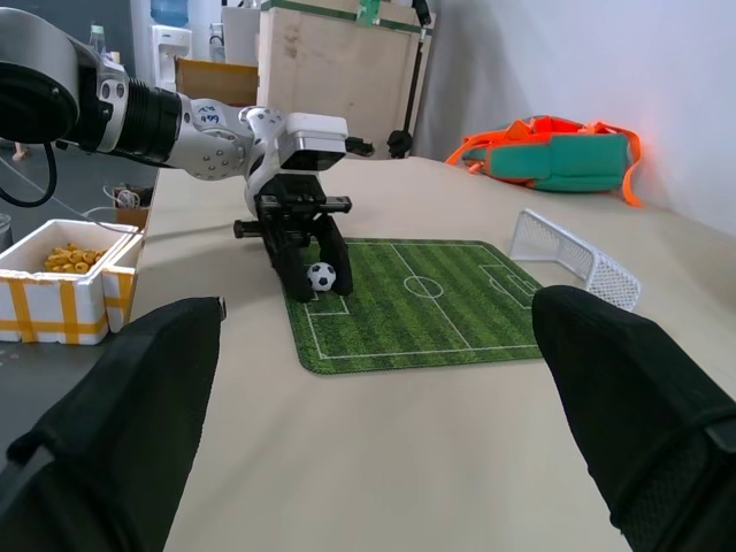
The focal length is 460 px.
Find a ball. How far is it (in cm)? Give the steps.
Position in the image: (320, 275)
Endpoints: (321, 262), (321, 291)
Apparent span = 291 - 262 = 29 px
True span: about 2.2 cm
Depth = focal length * true span / apparent span = 460 * 2.2 / 29 = 34.9 cm
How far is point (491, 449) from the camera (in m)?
0.234
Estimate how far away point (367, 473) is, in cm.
21.1
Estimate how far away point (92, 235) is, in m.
1.582
